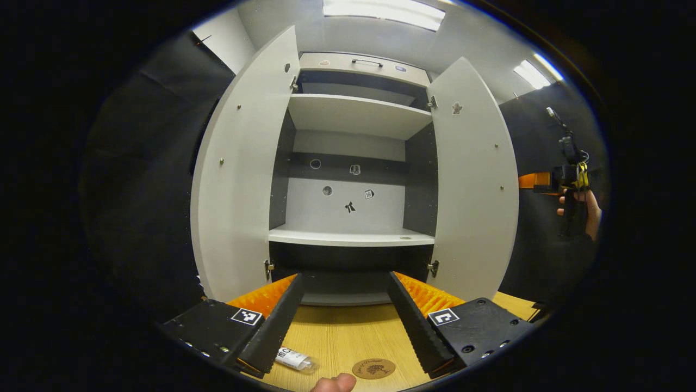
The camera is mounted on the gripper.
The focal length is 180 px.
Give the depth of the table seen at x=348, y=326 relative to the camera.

404 millimetres

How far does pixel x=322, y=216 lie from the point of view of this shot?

674 millimetres

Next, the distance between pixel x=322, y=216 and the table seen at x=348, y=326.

468 millimetres

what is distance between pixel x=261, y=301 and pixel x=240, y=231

185 millimetres

